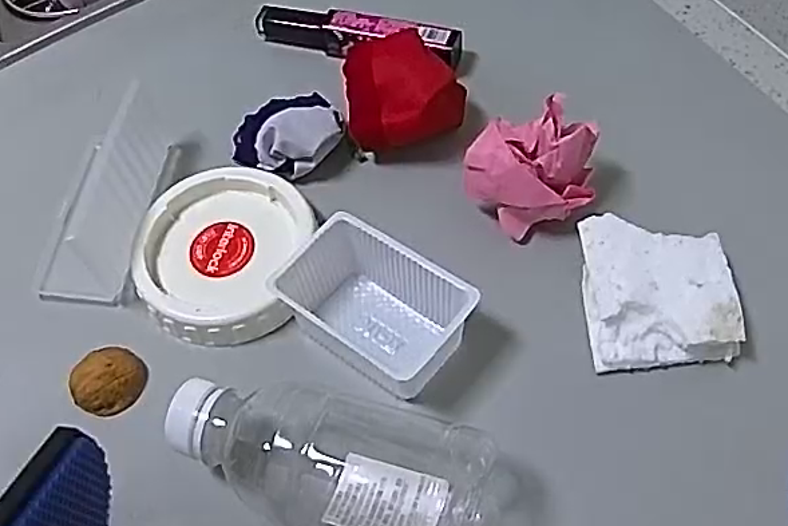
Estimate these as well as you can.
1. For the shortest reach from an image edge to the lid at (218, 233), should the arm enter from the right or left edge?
left
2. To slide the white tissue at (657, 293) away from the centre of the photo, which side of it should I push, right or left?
left
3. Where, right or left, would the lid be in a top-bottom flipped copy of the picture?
left
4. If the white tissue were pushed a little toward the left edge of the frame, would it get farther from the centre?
no
